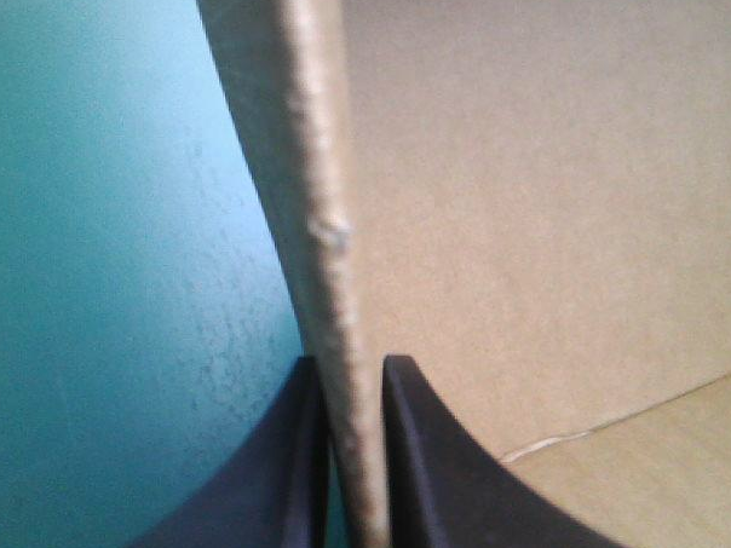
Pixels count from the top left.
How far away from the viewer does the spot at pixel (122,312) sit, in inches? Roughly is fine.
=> Estimated at 13 in.
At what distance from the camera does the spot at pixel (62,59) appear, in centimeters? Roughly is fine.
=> 38 cm, roughly.
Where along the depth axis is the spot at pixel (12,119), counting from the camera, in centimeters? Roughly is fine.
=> Depth: 37 cm.
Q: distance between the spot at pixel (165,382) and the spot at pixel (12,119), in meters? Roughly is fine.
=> About 0.19 m, straight-line.
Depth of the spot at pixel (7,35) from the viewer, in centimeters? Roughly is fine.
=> 38 cm or so.
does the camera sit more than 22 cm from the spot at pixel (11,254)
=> Yep.
